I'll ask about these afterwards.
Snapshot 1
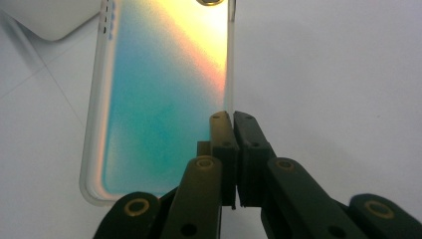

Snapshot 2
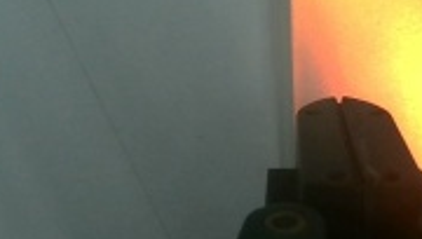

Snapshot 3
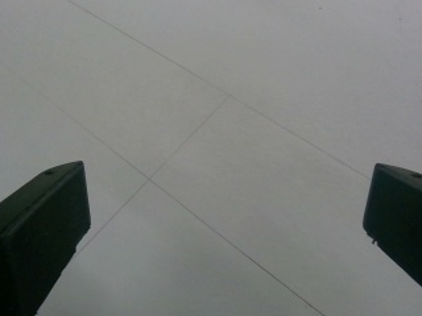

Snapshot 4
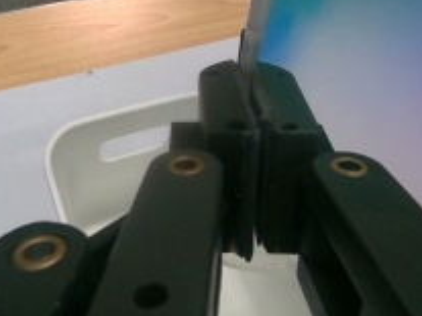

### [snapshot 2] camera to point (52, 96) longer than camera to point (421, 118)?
yes

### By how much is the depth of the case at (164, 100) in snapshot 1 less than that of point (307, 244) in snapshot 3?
6.2 centimetres

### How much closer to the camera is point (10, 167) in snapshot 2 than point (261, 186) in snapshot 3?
6.1 centimetres

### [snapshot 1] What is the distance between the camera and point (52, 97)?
approx. 21.8 centimetres

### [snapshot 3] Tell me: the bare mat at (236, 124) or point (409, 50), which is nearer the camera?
the bare mat at (236, 124)

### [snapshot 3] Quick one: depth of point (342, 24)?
approx. 27.5 centimetres

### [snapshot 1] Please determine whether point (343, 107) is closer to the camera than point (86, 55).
yes

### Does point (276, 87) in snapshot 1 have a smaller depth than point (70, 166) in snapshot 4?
yes

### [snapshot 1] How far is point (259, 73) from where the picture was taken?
approx. 19.2 centimetres

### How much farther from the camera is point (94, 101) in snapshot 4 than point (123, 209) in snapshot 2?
20.4 centimetres

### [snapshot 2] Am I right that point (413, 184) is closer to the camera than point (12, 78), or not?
yes

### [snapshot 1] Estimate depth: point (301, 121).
approx. 17.2 centimetres

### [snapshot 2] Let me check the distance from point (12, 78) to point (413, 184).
approx. 10.5 centimetres

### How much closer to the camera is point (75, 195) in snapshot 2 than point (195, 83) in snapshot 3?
10.7 centimetres

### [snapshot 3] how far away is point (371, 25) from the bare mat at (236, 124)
approx. 17.4 centimetres

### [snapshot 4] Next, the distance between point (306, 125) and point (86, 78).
approx. 28.2 centimetres

